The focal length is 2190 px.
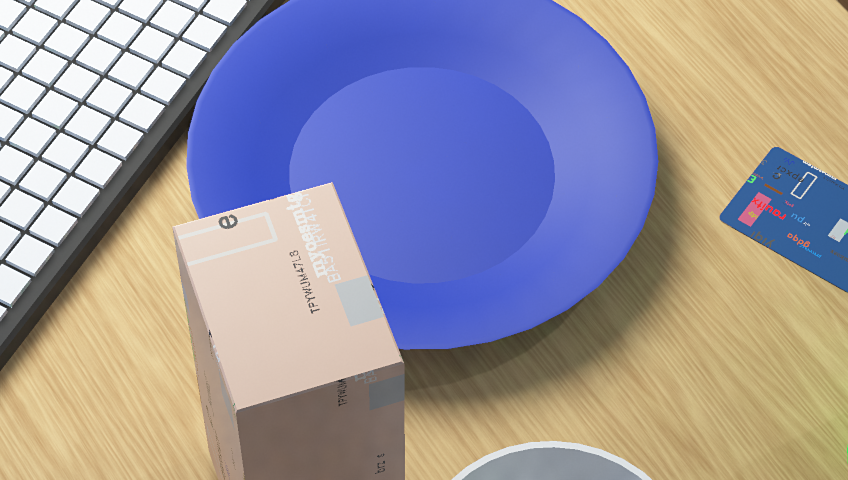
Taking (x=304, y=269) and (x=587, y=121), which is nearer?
(x=304, y=269)

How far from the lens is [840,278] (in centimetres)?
102.9

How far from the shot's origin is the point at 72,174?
1.044 meters

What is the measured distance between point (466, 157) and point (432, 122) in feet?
0.088

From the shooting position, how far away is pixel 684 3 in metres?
1.123

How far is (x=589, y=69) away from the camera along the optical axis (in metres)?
1.076

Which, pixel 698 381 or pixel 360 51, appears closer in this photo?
pixel 698 381

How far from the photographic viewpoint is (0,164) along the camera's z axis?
41.10 inches

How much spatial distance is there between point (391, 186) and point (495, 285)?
0.252ft

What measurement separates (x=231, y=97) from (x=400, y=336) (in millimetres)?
161

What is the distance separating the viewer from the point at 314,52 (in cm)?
108.8

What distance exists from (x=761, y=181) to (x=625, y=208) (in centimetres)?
7.7

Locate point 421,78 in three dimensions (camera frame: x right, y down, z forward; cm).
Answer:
(-0.1, -8.0, 109.0)

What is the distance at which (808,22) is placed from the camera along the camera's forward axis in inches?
43.95

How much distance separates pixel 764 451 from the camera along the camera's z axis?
978 millimetres

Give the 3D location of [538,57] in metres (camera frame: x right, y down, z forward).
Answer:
(0.057, -0.091, 1.087)

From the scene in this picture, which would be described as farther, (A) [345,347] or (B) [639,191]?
(B) [639,191]

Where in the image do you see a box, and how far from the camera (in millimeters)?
(291, 344), 799 millimeters
